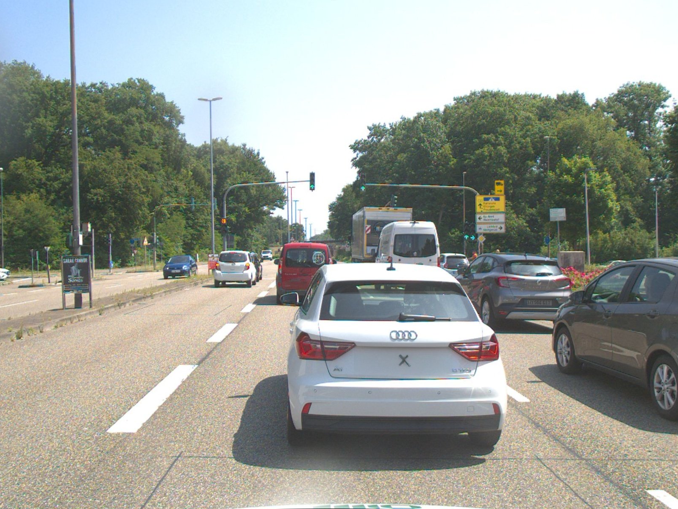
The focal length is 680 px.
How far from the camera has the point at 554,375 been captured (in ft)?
28.8

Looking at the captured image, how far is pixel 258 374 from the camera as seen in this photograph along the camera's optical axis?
28.1 ft

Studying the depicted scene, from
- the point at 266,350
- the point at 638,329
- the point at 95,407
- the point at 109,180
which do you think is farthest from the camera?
the point at 109,180

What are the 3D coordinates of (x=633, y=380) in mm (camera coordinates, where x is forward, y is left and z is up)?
(7518, -3217, -1305)

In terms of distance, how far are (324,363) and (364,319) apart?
1.36 feet

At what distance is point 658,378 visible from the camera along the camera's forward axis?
22.6ft

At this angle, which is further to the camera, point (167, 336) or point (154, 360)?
point (167, 336)

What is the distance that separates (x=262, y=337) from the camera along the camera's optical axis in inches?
491

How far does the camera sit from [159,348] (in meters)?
10.8

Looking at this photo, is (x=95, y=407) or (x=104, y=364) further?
(x=104, y=364)

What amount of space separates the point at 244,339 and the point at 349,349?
24.2 ft

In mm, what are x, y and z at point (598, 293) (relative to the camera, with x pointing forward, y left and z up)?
(8255, -3112, -446)

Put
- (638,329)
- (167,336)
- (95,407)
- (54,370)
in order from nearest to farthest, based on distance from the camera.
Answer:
(95,407) → (638,329) → (54,370) → (167,336)

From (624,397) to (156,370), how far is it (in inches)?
219

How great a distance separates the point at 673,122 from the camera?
24.9 m

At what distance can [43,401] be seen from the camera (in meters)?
6.91

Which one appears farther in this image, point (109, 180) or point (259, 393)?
point (109, 180)

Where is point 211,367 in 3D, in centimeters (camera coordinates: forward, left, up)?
(918, 172, -144)

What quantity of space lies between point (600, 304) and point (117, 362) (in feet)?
20.8

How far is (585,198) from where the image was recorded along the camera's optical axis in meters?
41.3

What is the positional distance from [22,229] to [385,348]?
2995 inches

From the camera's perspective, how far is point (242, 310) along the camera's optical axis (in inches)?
704

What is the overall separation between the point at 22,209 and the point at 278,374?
70957 mm
